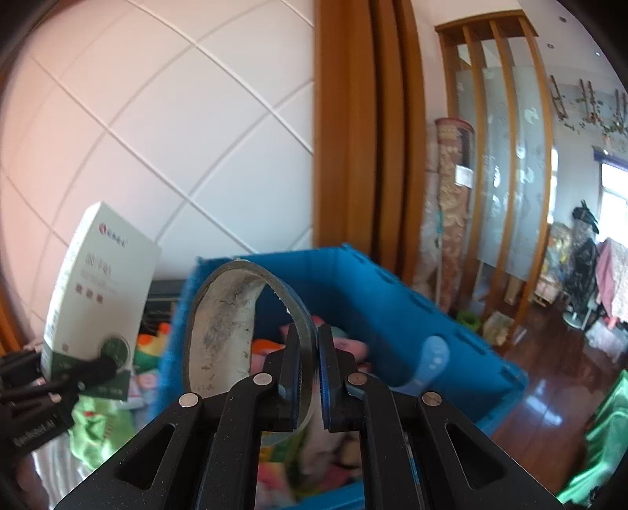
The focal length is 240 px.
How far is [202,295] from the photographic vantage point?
143mm

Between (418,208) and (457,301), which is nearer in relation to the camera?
(418,208)

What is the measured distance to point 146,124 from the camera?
1.730 ft

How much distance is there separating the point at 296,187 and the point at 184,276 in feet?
1.622

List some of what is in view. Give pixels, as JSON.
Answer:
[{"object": "worn grey tape ring", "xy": [236, 326]}]

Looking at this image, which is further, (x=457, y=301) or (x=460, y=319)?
(x=457, y=301)

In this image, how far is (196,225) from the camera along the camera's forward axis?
2.352ft

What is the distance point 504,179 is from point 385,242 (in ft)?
2.582

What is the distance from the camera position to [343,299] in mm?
621

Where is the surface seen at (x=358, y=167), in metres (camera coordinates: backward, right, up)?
(-0.732, 0.160, 0.325)

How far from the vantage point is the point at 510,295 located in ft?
6.850

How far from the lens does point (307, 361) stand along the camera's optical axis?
0.103 metres

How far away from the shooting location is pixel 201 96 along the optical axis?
57.0 centimetres

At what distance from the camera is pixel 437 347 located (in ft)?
1.008

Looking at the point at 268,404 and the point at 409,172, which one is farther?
the point at 409,172

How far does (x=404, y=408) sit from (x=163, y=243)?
80.9 cm

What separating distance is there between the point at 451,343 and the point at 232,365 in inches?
11.60

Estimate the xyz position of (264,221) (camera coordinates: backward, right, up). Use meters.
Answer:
(-0.811, -0.153, 0.156)
